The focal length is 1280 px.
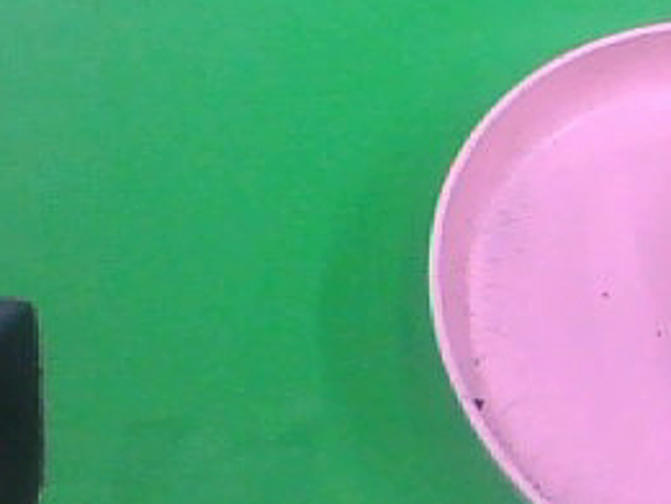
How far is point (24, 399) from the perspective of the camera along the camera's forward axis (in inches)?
4.66

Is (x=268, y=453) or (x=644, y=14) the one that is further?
(x=644, y=14)

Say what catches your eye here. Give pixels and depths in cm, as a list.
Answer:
- pink plate [584, 317]: 39.8 cm

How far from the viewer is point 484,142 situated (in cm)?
41.3

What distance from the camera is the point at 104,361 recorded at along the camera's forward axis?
41.2cm

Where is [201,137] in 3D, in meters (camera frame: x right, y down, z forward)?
(-0.047, -0.041, 0.460)

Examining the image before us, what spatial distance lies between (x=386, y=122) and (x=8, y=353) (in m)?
0.352

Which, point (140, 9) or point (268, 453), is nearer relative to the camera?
point (268, 453)

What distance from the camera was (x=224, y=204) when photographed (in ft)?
1.449

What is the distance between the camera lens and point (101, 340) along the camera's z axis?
16.38 inches

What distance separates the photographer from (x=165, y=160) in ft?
1.493

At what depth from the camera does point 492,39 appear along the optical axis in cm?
47.4

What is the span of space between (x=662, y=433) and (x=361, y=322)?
97mm

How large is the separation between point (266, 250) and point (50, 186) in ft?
0.270

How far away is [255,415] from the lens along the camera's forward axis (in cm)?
39.6

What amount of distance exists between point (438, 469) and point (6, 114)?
209mm

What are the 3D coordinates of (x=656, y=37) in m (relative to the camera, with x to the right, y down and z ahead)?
(0.110, -0.073, 0.430)
